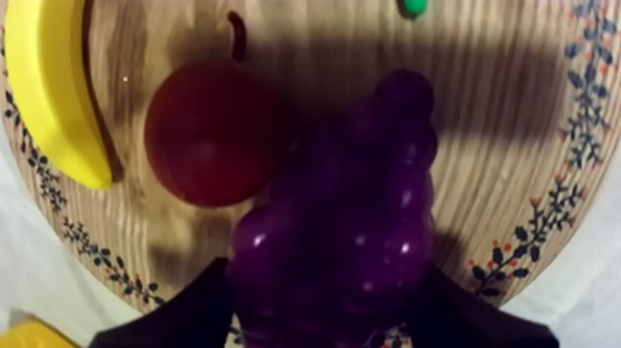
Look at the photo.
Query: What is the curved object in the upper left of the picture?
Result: It is a yellow banana, probably a toy one.
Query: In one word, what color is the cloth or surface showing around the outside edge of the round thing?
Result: White
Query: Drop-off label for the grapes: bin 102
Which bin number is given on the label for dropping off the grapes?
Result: The label says the grapes go in bin 102.
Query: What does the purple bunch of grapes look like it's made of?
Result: Shiny plastic
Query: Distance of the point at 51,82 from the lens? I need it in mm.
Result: 121
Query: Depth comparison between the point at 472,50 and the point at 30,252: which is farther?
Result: point at 30,252
